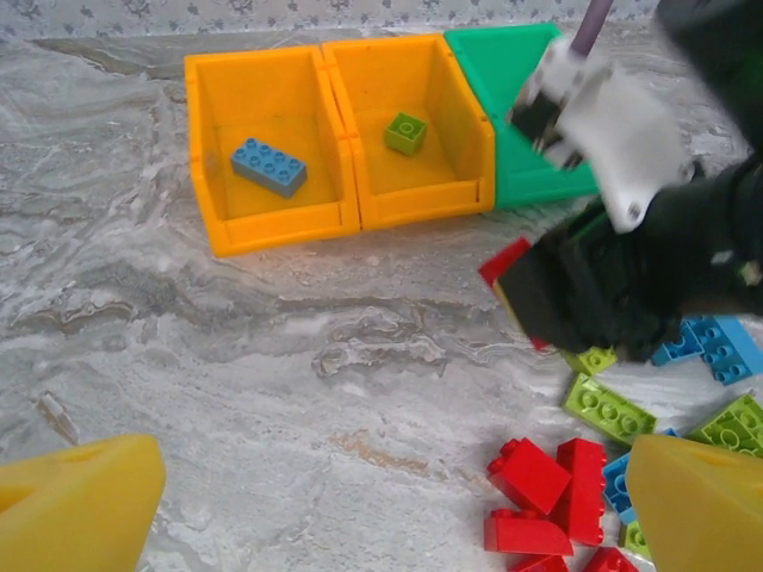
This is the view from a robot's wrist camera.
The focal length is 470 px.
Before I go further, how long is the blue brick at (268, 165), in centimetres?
I make the blue brick at (268, 165) about 6.8 centimetres.
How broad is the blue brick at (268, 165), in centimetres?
Around 3.7 centimetres across.
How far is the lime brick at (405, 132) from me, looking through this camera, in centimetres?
That's 45.5 centimetres.
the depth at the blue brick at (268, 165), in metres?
I'd estimate 0.423 metres.
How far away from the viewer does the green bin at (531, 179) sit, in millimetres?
I'd say 410 millimetres.
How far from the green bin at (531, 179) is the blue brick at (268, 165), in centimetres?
Somewhere around 23.5 centimetres.
